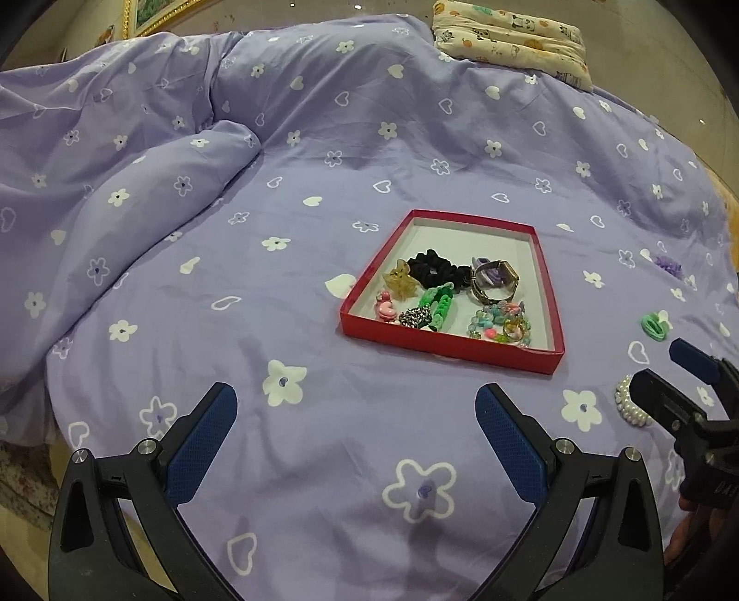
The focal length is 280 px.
Report the point-to-point distance between the surface at (x=210, y=406) and the surface at (x=347, y=501).
Options: 0.198 m | 0.360 m | 0.060 m | 0.109 m
=> 0.109 m
The surface at (x=221, y=308) and the surface at (x=194, y=194): distance?
Options: 0.352 m | 0.624 m
=> 0.352 m
Find the real distance, not the image one, between the surface at (x=185, y=211) and the surface at (x=284, y=237).
Options: 0.375 m | 0.255 m
=> 0.255 m
So how far away from us is the surface at (x=347, y=501) in this picture?
Options: 0.142 m | 0.295 m
=> 0.142 m
In this picture, how far from the camera is the surface at (x=210, y=406)?
Options: 0.086 m | 0.172 m
=> 0.086 m
Camera-to-surface at (x=194, y=194) range?
Options: 0.494 m | 0.202 m | 0.316 m
=> 0.494 m
